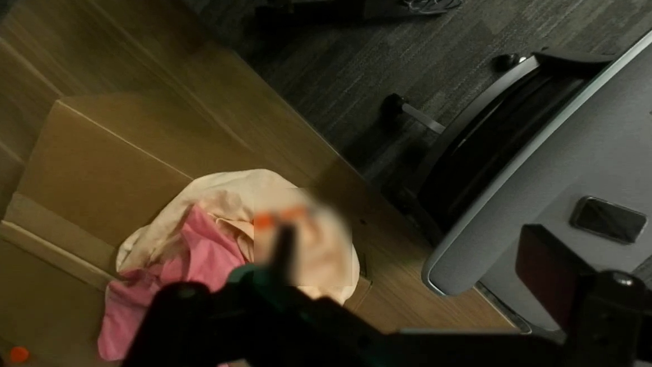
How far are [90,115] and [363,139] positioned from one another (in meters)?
1.07

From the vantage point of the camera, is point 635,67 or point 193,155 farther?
point 193,155

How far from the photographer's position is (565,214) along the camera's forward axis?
0.93 meters

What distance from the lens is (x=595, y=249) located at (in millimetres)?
948

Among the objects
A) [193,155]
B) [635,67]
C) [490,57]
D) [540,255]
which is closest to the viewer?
[540,255]

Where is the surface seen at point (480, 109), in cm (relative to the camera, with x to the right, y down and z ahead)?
(35.0, -16.7, 92.3)

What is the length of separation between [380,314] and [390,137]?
2.561 ft

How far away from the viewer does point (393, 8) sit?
1306mm

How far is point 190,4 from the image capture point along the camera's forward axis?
140.5 centimetres

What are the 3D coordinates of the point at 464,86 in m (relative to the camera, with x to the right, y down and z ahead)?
(0.481, -0.338, 1.423)

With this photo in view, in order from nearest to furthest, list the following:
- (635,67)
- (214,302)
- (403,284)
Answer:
(214,302) → (635,67) → (403,284)

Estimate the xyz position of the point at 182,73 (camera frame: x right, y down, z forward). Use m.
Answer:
(-0.258, -0.199, 0.745)

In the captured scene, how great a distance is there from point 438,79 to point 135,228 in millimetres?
1169

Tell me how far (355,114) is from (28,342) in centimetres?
112.8

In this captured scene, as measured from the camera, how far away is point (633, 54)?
37.7cm

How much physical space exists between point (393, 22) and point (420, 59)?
154mm

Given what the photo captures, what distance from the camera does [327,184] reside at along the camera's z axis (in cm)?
78.1

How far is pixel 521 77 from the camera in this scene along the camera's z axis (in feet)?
2.98

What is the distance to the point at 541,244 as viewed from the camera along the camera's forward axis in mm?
142

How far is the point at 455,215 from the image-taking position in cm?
73.4

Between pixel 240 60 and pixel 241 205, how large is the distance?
13.59 inches

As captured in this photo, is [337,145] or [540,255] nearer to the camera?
[540,255]
